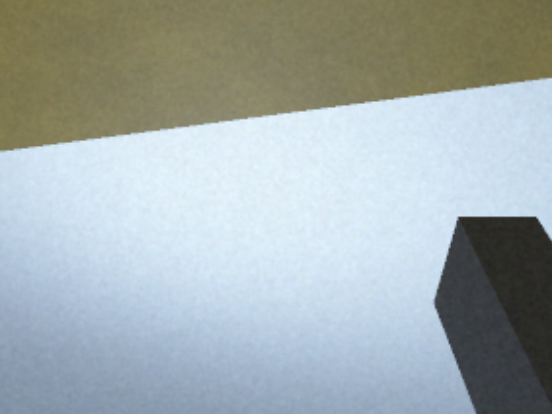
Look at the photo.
Operator: Depth to point column 250, row 213, please. Roughly is fine. Say it as you would aloud.
Robot: six feet
Operator: What depth would a depth sensor at the camera report for point column 340, row 55? Roughly is fine. Say it as you would aloud.
Robot: one foot
Operator: Is point column 515, row 67 nearer the camera than point column 391, row 129, or is it the reverse?
Robot: point column 515, row 67
